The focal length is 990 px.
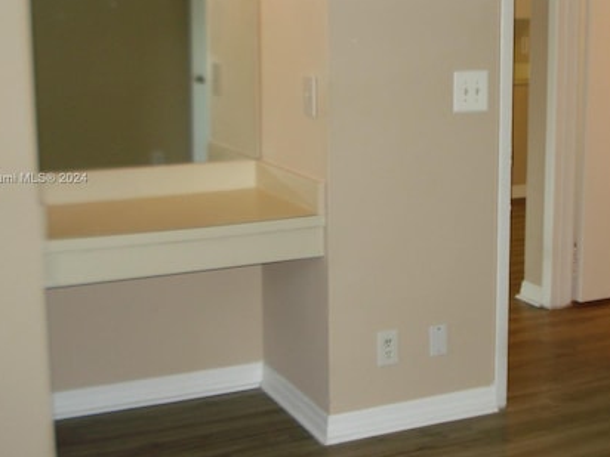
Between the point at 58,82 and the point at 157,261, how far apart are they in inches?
28.2

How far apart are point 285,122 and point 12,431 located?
1.24 m

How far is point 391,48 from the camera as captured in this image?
2.95 metres

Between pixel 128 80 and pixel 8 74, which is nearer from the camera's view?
pixel 8 74

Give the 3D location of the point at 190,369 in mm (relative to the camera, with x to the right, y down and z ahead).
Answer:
(-400, 492, 3542)

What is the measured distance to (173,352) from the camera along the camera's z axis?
11.5 feet

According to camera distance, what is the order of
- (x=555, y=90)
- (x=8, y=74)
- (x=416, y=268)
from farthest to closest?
(x=555, y=90) → (x=416, y=268) → (x=8, y=74)

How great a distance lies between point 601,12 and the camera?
429cm

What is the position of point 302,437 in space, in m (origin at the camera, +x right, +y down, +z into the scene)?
(-0.01, 0.67, 3.22)

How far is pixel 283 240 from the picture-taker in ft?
9.79

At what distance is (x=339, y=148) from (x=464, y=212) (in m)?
0.49

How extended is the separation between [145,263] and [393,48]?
966 mm

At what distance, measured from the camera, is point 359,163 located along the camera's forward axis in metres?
2.99

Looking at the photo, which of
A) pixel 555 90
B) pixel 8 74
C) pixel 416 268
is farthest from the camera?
pixel 555 90

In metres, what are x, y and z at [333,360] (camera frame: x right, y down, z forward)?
(0.09, 0.41, 3.09)

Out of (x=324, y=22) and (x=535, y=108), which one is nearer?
(x=324, y=22)

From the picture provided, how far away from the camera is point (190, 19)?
3.32m

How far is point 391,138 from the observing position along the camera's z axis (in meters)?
3.01

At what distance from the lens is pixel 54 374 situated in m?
3.37

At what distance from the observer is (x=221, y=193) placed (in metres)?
3.42

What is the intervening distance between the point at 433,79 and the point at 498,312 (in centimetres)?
84

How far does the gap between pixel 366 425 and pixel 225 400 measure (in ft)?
1.98

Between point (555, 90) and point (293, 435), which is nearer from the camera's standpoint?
point (293, 435)
